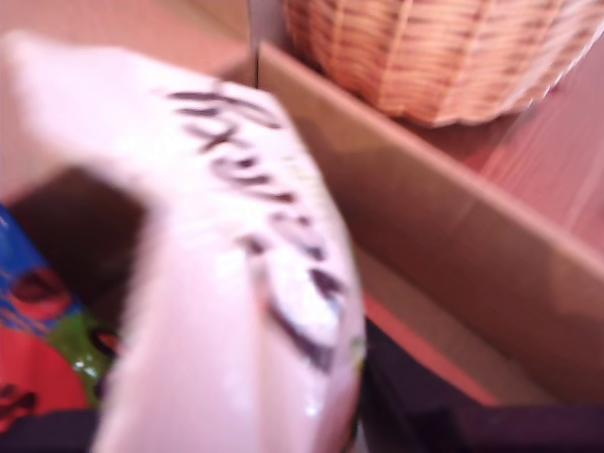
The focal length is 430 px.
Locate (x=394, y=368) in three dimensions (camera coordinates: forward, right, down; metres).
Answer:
(0.093, 0.020, 0.031)

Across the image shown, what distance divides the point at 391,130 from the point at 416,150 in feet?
0.036

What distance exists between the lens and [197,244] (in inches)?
2.78

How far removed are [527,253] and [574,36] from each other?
119mm

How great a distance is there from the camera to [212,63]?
15.0 cm

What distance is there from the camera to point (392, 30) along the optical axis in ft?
0.594

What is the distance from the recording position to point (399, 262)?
18.0 centimetres

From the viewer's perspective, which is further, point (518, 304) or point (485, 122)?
point (485, 122)

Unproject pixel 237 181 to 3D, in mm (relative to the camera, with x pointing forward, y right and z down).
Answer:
(82, -12, -9)

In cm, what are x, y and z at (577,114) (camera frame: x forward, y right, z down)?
(25.9, 16.7, -6.8)

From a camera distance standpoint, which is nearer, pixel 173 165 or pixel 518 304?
pixel 173 165

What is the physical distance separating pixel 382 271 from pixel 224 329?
12.9cm

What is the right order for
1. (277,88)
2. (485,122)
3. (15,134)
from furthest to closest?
(485,122), (277,88), (15,134)

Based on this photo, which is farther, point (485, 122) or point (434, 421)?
point (485, 122)

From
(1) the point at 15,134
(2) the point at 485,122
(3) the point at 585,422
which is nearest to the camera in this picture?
(3) the point at 585,422

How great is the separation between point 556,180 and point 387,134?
5.48 inches

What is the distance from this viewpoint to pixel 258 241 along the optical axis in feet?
0.241

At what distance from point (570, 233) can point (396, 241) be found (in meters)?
0.103

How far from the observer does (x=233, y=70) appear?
0.153m

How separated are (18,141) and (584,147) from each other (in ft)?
0.891

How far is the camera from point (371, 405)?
10.1 centimetres

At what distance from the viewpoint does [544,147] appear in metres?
0.242

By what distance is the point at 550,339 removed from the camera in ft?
0.484
